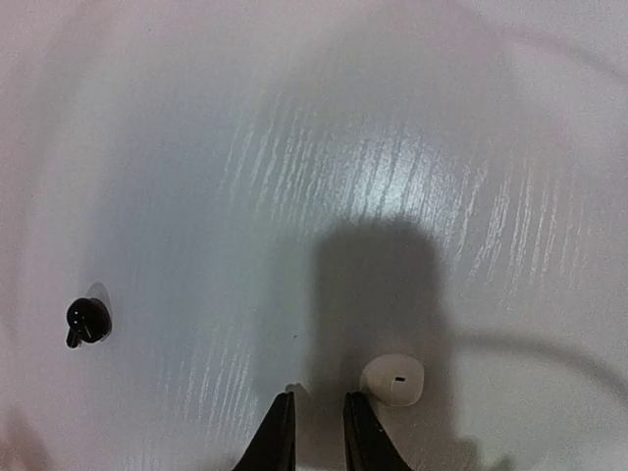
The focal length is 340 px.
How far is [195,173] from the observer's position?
10.8 centimetres

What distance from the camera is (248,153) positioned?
4.11 inches

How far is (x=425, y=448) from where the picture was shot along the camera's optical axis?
90 mm

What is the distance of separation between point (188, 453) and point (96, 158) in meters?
0.127

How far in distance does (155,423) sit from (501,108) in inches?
6.71

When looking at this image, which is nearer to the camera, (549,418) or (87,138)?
(549,418)

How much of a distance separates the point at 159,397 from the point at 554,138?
168mm

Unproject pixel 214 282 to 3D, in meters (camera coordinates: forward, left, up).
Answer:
(0.105, 0.033, -0.015)

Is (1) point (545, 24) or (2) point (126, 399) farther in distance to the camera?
(2) point (126, 399)

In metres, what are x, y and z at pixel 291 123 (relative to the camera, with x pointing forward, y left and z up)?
(0.102, 0.007, 0.035)

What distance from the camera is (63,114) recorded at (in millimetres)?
126

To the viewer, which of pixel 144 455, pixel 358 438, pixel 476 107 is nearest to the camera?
pixel 358 438

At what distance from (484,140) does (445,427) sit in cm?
9.1

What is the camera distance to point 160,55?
0.375 ft

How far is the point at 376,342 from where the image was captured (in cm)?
9.5

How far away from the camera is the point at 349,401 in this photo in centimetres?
8.4

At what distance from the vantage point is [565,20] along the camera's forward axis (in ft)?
0.274

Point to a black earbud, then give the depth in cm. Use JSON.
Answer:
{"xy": [88, 321], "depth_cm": 10.7}
